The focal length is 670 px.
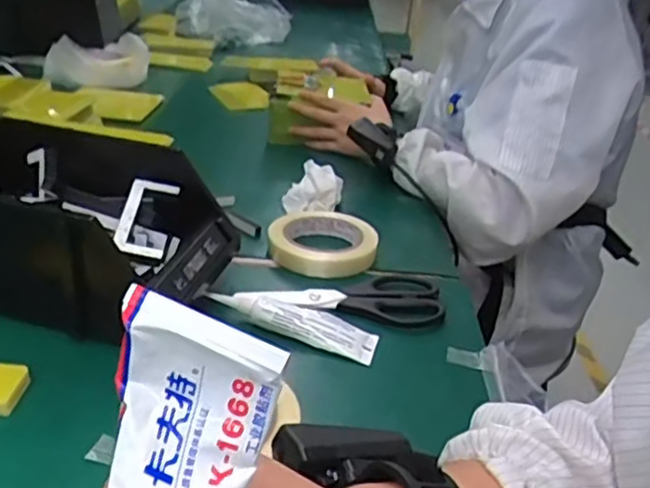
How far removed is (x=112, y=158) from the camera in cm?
62.3

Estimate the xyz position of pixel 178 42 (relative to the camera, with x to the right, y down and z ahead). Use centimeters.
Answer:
(-31.2, -42.9, 142.2)

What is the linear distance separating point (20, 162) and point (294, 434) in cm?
43.2

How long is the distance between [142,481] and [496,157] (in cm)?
64.9

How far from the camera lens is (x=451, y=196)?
0.80 metres

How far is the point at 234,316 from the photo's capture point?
0.59m

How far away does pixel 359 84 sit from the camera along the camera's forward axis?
1045 millimetres

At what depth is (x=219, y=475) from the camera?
0.20 m

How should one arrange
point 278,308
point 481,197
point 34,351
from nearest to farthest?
1. point 34,351
2. point 278,308
3. point 481,197

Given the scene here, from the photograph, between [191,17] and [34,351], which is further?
[191,17]

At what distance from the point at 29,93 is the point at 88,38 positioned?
13.50 inches

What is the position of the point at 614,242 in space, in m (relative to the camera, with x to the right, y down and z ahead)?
(0.476, -0.002, 1.098)

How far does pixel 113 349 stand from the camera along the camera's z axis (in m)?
0.55

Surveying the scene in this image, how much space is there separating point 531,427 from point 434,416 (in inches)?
6.86

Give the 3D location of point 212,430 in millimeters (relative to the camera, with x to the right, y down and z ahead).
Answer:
(-33, 54, 194)

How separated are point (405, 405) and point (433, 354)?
0.05 m

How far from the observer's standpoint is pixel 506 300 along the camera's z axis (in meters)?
0.96

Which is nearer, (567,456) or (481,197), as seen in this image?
(567,456)

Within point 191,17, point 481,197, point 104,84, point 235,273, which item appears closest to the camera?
point 235,273

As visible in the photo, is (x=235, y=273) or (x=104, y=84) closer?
(x=235, y=273)

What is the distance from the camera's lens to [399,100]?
1205 mm

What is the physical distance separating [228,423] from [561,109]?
714 mm

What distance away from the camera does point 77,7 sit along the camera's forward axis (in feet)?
3.86
